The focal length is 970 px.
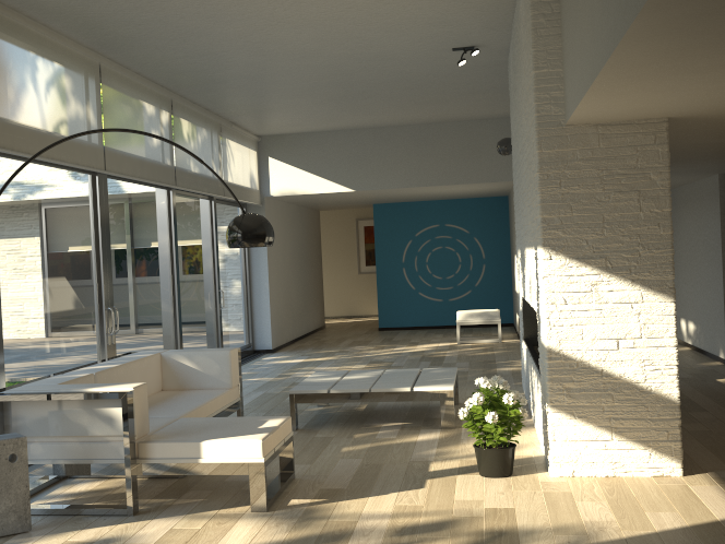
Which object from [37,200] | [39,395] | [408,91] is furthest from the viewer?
[408,91]

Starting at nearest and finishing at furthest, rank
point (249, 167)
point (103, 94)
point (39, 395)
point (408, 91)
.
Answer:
point (39, 395) → point (103, 94) → point (408, 91) → point (249, 167)

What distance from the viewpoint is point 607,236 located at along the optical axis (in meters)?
5.45

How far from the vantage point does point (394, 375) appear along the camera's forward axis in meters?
7.95

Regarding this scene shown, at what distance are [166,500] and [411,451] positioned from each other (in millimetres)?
1783

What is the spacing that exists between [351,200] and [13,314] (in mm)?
9509

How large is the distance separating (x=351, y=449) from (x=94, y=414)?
2.03 meters

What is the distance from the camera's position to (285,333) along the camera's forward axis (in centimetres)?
1453

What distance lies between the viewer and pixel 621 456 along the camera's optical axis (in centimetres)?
546

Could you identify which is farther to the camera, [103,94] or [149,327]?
[149,327]

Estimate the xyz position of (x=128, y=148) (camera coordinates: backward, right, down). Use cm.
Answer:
(-839, -206, -109)

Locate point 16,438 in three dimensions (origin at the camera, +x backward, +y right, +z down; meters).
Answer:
(-4.64, -1.70, 0.82)

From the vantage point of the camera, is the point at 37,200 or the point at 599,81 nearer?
the point at 599,81

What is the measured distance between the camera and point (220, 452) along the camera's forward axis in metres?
4.95

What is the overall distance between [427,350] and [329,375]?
5090 millimetres

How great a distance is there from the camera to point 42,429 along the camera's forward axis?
5.06 metres

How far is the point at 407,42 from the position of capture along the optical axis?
26.6 feet

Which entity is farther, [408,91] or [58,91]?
[408,91]

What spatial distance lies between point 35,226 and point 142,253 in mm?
2183

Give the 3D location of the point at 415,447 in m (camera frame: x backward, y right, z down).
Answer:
(-6.48, 0.35, 1.17)

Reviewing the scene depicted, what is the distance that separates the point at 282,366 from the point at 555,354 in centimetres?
668

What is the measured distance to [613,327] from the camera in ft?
17.9

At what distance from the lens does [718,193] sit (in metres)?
10.2
